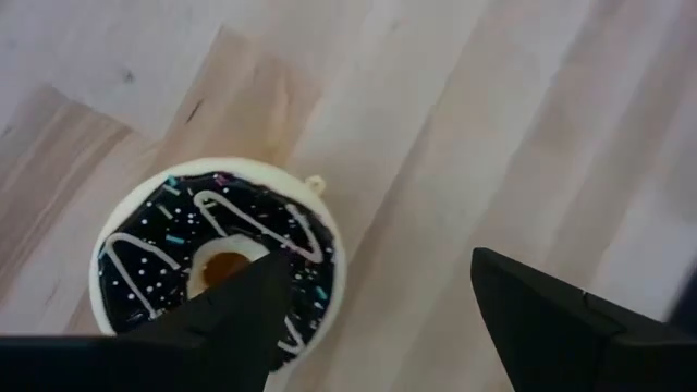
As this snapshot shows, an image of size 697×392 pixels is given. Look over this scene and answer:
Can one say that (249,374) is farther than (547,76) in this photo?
No

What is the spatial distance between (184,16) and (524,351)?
147 mm

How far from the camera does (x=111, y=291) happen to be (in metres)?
0.10

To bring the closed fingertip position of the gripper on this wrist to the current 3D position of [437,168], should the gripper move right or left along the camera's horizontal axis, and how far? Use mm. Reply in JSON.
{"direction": "right", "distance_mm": 28}

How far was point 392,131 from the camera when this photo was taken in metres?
0.15

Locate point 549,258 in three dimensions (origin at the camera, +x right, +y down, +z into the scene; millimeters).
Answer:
(100, 30, 177)

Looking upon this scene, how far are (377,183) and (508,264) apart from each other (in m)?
0.07

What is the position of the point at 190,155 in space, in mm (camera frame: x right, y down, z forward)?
(-60, -16, 131)

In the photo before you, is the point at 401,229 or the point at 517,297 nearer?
the point at 517,297

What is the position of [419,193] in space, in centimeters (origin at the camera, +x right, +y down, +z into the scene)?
(3.0, -0.3, 15.5)

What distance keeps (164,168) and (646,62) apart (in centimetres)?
22.8

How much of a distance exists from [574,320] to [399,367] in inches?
4.61

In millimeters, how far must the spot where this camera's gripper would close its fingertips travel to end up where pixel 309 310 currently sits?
32

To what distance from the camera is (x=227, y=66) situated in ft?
0.43

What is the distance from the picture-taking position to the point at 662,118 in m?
0.18

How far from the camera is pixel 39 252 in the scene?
0.12 meters

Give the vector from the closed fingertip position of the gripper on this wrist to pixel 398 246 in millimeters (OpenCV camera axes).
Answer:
(11, 2, 47)

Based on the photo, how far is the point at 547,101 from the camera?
6.44 inches

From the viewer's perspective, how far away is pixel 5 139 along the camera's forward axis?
117mm

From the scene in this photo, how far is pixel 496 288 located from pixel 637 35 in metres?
0.17

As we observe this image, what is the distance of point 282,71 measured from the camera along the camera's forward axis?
5.30 inches

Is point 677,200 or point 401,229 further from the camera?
point 677,200

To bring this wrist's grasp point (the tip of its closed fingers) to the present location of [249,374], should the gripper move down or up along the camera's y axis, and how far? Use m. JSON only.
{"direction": "down", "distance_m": 0.018}

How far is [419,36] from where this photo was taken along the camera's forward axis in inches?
5.71

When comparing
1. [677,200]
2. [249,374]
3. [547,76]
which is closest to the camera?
[249,374]

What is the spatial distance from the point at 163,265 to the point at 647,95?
0.23 metres

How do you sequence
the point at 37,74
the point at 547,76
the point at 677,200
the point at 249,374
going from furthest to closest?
the point at 677,200 > the point at 547,76 > the point at 37,74 > the point at 249,374
